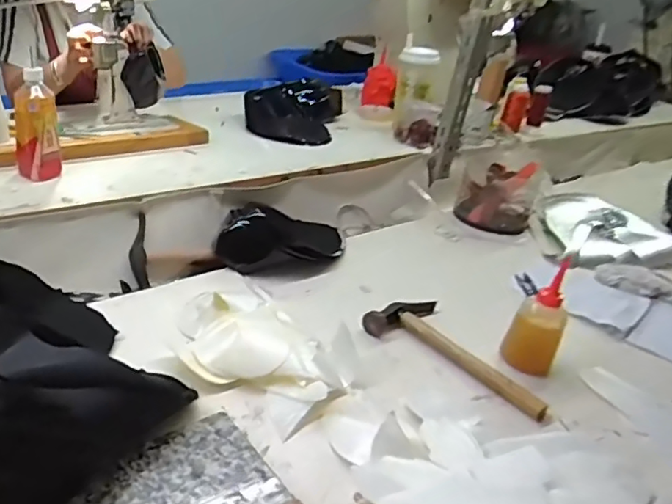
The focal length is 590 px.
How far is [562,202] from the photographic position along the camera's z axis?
4.438 feet

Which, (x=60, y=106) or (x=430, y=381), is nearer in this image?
(x=430, y=381)

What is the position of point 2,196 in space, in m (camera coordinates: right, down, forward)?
(-0.524, -0.086, 0.839)

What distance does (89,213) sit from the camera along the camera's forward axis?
2.855 ft

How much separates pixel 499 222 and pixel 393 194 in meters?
0.21

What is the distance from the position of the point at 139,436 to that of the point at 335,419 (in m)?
0.23

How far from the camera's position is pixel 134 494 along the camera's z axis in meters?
0.54

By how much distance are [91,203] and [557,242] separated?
34.83 inches

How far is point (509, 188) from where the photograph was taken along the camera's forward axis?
4.093ft

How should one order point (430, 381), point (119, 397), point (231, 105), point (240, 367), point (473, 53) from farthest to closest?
1. point (231, 105)
2. point (473, 53)
3. point (430, 381)
4. point (240, 367)
5. point (119, 397)

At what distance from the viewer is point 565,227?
128.3 centimetres

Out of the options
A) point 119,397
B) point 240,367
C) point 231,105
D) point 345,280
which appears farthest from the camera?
point 231,105

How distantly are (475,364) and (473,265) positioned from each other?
324 millimetres

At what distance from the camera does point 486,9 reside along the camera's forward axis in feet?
3.77

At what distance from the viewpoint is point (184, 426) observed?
631mm

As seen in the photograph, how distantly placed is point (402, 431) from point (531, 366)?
0.26m

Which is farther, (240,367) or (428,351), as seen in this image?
(428,351)

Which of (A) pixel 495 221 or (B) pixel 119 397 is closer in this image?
(B) pixel 119 397

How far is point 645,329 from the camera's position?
43.62 inches

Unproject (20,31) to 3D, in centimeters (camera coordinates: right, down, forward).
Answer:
(-72.0, -50.7, 121.1)

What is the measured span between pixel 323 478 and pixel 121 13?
89.5 cm

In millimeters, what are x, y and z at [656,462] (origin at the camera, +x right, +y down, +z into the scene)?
(356, 240, 784)

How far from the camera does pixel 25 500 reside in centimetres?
47.9
